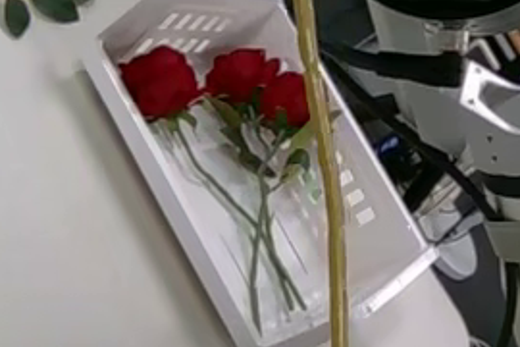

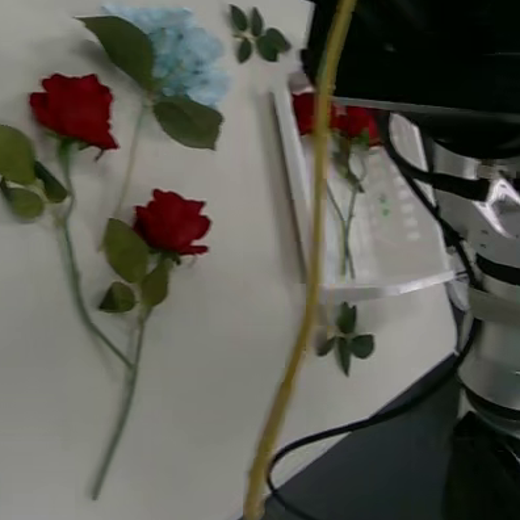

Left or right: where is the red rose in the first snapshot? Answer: Left
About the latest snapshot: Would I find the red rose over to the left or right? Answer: Left
